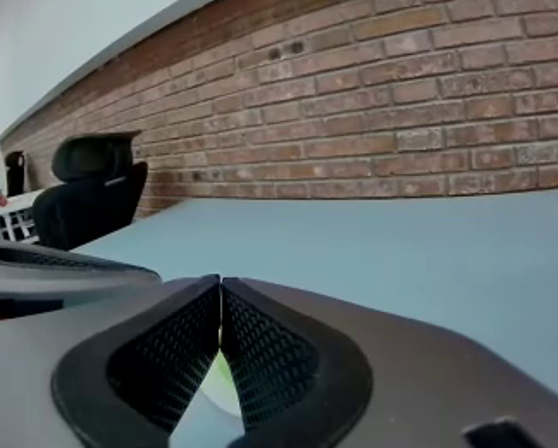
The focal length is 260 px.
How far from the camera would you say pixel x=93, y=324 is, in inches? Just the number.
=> 3
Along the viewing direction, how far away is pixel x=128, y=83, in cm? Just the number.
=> 87
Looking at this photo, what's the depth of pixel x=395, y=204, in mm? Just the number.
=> 644
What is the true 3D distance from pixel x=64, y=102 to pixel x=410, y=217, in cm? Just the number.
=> 185
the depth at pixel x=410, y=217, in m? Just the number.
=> 0.57
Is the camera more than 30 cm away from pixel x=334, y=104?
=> yep
